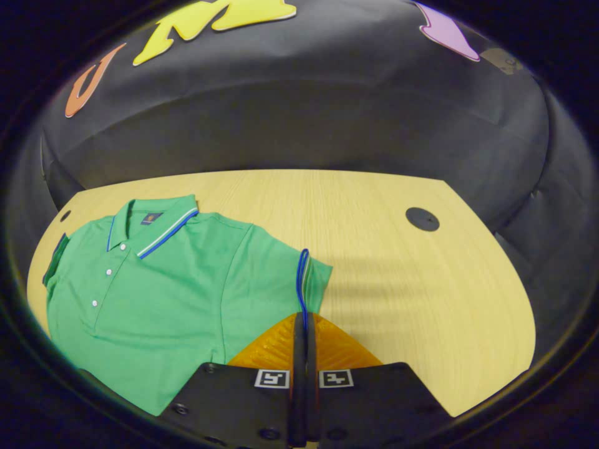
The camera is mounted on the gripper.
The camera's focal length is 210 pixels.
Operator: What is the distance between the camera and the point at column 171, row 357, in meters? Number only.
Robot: 0.097
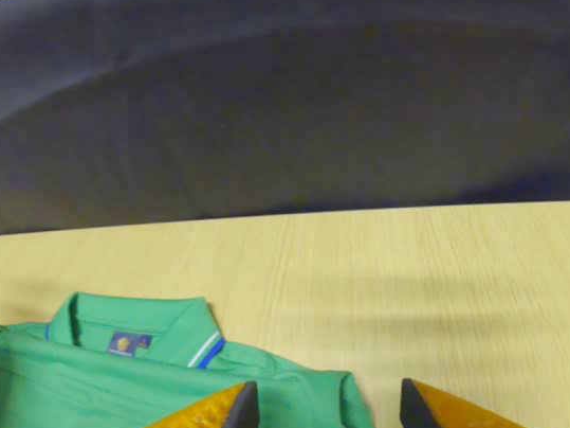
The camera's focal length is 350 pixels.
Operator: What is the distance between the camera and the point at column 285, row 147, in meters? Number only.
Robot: 0.279
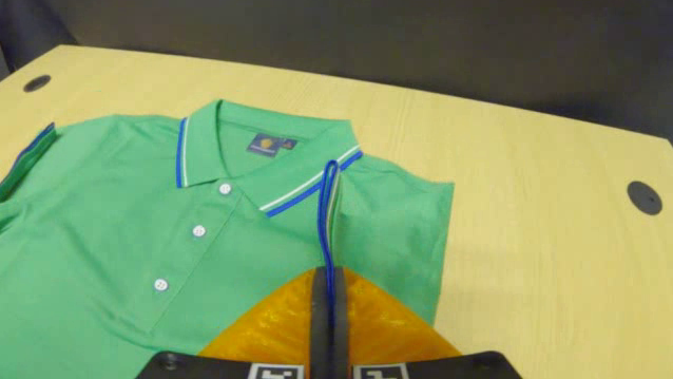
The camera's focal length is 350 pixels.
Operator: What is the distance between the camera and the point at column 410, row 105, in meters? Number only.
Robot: 0.377
